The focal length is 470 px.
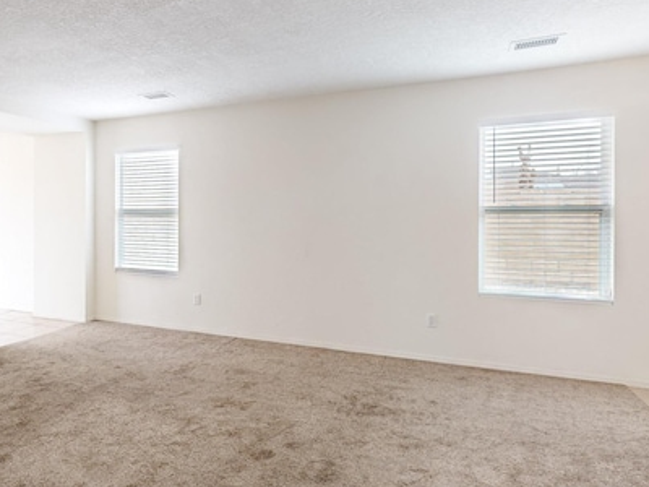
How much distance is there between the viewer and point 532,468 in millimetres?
2698

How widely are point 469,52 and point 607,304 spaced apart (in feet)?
7.66

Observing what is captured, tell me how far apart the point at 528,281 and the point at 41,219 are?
19.0 ft

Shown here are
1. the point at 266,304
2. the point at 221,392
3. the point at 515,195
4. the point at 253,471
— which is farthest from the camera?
the point at 266,304

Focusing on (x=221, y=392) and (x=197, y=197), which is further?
(x=197, y=197)

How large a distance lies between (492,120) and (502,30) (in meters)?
1.15

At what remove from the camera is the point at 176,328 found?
5510 mm

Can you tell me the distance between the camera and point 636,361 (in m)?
4.13

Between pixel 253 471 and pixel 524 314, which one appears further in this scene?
pixel 524 314

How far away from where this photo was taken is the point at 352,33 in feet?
10.5

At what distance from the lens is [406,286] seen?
466 centimetres

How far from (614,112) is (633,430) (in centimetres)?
242

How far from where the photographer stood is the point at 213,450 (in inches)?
105

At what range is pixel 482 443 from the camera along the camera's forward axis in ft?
9.69

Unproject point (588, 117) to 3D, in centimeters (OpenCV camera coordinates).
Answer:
(216, -106, 412)

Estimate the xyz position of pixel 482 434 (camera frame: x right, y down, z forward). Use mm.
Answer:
(950, 1165, 3083)

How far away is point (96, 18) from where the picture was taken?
2750 mm

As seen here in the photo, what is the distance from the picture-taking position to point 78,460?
247 cm

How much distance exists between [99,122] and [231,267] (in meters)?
2.68

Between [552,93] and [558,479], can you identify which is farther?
[552,93]

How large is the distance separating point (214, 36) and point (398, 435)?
2896mm

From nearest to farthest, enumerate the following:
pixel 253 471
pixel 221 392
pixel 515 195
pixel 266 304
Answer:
pixel 253 471 < pixel 221 392 < pixel 515 195 < pixel 266 304

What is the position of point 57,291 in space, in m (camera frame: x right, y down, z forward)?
(-3.55, 0.64, 5.85)
